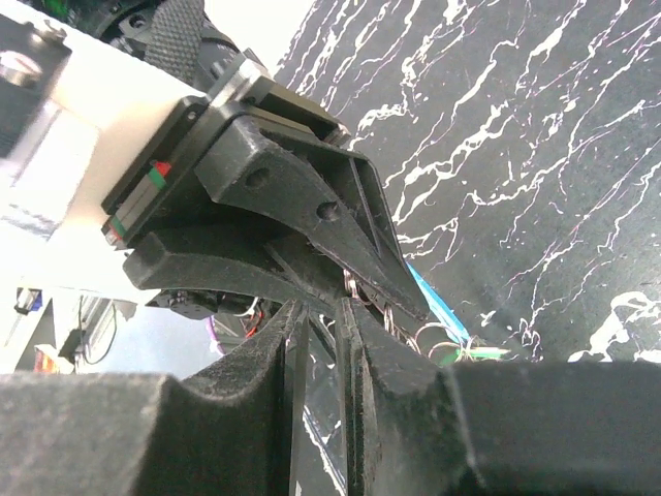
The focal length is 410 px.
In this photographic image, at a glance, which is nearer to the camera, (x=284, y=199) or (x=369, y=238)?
(x=284, y=199)

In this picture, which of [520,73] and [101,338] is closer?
[520,73]

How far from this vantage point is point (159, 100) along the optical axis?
108 mm

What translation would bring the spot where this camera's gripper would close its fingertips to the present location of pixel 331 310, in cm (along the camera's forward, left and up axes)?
(2.3, -0.8, -0.8)

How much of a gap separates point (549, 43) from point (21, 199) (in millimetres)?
407

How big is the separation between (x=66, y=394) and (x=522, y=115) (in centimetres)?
39.3

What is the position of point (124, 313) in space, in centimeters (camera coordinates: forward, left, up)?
(79.9, 40.9, -12.2)

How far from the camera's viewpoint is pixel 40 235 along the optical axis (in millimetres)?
79

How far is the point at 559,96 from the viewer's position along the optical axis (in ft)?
1.096

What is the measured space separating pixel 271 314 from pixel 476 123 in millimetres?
314

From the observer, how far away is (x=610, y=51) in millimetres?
315

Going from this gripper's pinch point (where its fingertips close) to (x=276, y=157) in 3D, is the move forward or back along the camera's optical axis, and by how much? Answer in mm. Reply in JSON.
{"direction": "back", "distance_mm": 37}

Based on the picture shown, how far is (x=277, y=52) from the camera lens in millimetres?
640

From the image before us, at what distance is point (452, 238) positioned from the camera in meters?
0.369

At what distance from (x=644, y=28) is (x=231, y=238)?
35.4cm

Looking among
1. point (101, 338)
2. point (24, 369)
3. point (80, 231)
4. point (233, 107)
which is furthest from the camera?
point (24, 369)

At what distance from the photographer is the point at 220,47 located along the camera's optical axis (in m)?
0.153

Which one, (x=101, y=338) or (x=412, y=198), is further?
(x=101, y=338)

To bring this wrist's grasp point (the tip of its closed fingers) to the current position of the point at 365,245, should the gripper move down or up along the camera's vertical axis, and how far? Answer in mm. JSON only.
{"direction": "up", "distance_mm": 19}

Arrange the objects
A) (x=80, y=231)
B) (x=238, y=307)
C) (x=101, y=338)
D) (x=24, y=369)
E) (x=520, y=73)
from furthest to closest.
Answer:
(x=24, y=369) → (x=101, y=338) → (x=238, y=307) → (x=520, y=73) → (x=80, y=231)

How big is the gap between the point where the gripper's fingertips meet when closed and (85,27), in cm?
13.1

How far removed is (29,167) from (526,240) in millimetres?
330

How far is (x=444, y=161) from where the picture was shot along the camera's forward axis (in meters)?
0.392

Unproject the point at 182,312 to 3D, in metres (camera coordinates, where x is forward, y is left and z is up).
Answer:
(0.451, 0.166, -0.068)

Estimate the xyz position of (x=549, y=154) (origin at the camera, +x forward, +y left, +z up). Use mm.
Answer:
(329, -178, 79)

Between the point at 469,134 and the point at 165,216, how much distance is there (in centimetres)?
32.8

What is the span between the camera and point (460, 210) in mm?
371
